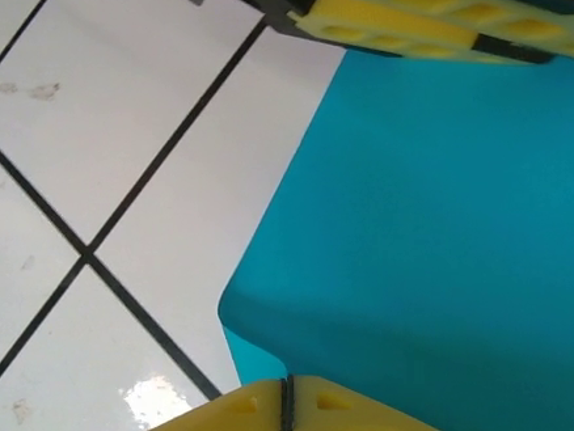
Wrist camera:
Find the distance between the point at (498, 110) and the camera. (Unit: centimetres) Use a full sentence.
From the lens, the point at (498, 110) is about 12.7 cm away.
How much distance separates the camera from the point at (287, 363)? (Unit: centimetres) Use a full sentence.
The depth of the point at (287, 363) is 13.1 cm.
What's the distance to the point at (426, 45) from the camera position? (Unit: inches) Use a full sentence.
The point at (426, 45) appears at a camera distance of 5.1 in.
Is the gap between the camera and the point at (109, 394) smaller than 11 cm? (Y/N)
N
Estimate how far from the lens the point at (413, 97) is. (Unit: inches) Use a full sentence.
In this image, the depth of the point at (413, 97) is roughly 5.4 in.
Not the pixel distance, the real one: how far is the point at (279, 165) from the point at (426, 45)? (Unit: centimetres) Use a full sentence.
The direct distance between the point at (279, 165) and the point at (426, 45) works out to 5.0 cm.
